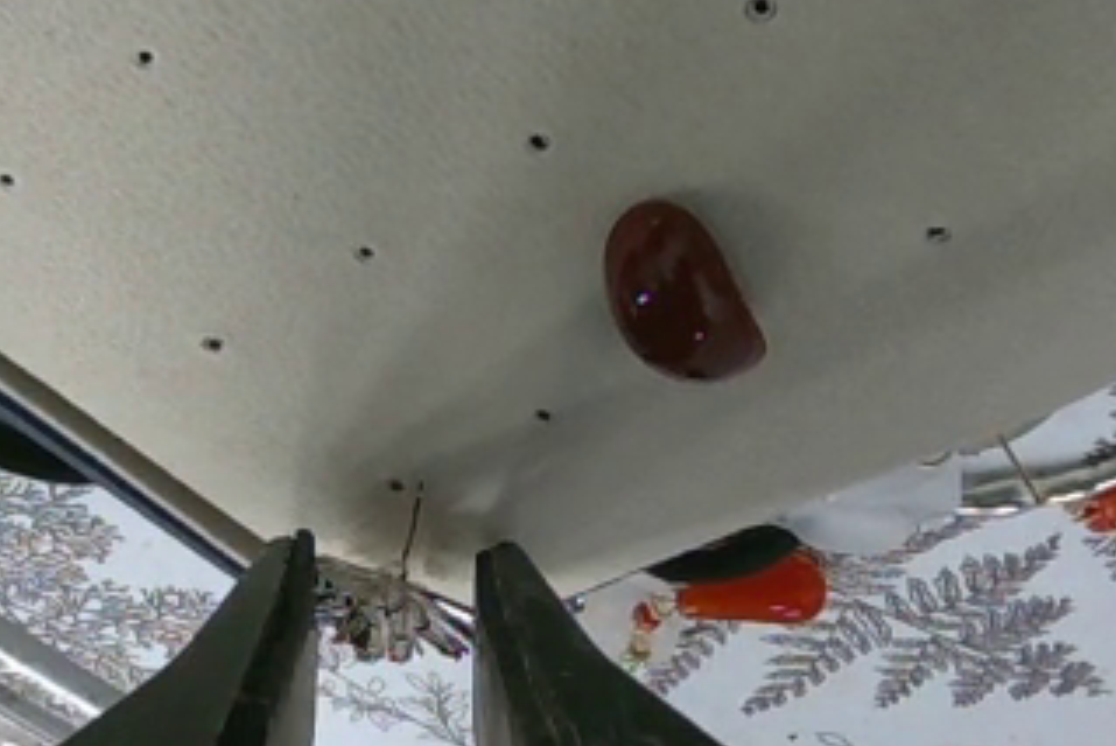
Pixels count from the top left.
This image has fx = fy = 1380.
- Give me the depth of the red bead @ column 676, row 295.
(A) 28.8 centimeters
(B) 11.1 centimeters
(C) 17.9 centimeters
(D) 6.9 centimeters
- (B)
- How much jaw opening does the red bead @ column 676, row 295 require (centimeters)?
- 1.0 centimeters
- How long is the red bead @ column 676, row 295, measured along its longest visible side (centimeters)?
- 1.7 centimeters
